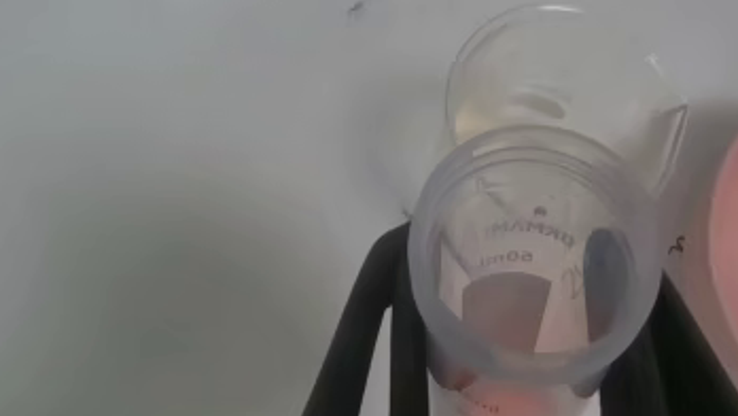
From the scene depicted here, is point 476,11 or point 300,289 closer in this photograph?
point 300,289

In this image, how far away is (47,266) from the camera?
1.013 feet

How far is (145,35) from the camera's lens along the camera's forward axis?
0.34 meters

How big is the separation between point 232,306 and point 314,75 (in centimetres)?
11.5

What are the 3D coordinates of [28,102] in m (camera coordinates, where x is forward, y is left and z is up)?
(0.330, 0.149, 0.045)

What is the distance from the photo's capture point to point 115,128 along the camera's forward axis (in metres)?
0.33

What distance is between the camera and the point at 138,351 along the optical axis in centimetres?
29.9

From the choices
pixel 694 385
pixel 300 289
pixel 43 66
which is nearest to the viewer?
pixel 694 385

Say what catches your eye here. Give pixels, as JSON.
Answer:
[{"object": "beaker", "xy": [552, 81]}]

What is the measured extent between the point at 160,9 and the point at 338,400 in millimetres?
301

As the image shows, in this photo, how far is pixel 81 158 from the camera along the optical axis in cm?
32.4

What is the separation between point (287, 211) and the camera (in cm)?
31.9

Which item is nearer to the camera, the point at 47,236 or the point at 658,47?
the point at 47,236

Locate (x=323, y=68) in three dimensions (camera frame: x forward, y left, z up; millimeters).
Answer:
(340, 20, 65)

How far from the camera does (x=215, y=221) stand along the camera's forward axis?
12.46 inches

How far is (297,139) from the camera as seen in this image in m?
0.33

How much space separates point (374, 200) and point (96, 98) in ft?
0.43

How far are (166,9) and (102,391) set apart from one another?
0.18m
